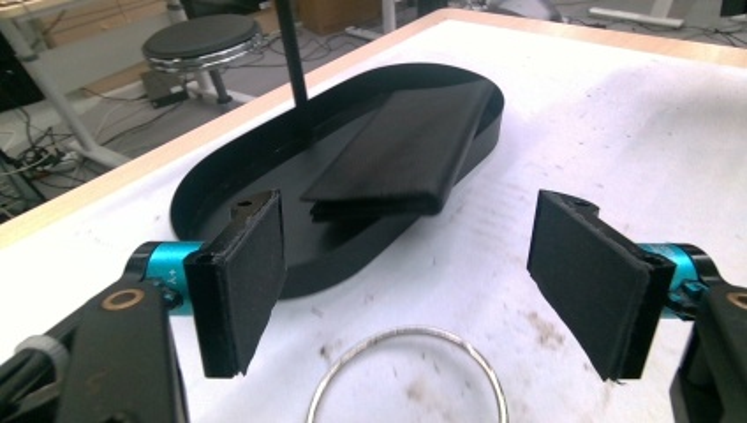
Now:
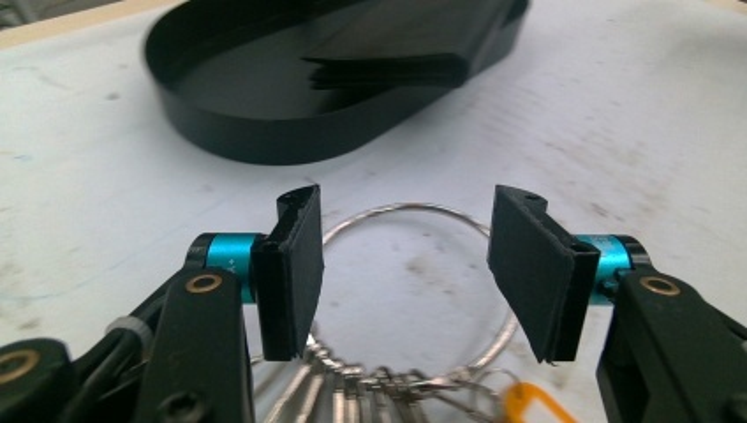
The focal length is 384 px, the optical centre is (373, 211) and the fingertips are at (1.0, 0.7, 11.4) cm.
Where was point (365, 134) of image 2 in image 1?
[362, 258]
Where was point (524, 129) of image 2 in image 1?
[510, 228]
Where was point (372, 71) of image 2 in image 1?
[360, 207]
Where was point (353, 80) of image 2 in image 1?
[346, 213]
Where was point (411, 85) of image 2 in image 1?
[395, 215]
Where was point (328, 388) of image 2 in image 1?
out of view
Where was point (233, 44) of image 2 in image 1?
[246, 181]
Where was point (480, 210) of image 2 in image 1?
[472, 324]
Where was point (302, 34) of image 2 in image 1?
[305, 160]
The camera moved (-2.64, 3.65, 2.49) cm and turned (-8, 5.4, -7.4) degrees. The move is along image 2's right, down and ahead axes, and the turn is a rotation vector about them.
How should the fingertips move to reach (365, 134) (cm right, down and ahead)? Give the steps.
Same point in image 1: (362, 258)
Lens distortion: small
With the camera's turn undone = (362, 258) rotated by (8, -5.4, 7.4) degrees = (323, 200)
Disparity in y = 200 - 134 = 66 px
Pixels from centre = 200 - 211 = -11 px
Depth = (focal length × move down - pixels from centre × move ahead) / disparity = (384 × 3.65 - (-11) × 2.49) / 66 = (1401.6 - (-27.39)) / 66 = 1428.99 / 66 = 21.7 cm
Right of the camera = (x - centre x) × depth / focal length = (365 - 373) × 21.7 / 384 = -0.5 cm
Down from the camera = (y - centre y) × depth / focal length = (134 - 211) × 21.7 / 384 = -4.4 cm
From the fingertips = (right, down, depth) - fingertips = (-0.5, -4.4, 21.7) - (1.0, 0.7, 11.4) = (-1.5, -5.1, 10.3) cm
Between the fingers? no
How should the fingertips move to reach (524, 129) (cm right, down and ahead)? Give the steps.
Same point in image 1: (510, 228)
Lens distortion: small
With the camera's turn undone = (510, 228) rotated by (8, -5.4, 7.4) degrees = (471, 189)
Disparity in y = 189 - 129 = 60 px
Pixels from centre = 189 - 211 = -22 px
Depth = (focal length × move down - pixels from centre × move ahead) / disparity = (384 × 3.65 - (-22) × 2.49) / 60 = (1401.6 - (-54.78)) / 60 = 1456.38 / 60 = 24.3 cm
Right of the camera = (x - centre x) × depth / focal length = (524 - 373) × 24.3 / 384 = 9.6 cm
Down from the camera = (y - centre y) × depth / focal length = (129 - 211) × 24.3 / 384 = -5.2 cm
From the fingertips = (right, down, depth) - fingertips = (9.6, -5.2, 24.3) - (1.0, 0.7, 11.4) = (8.6, -5.9, 12.9) cm
Between the fingers? no
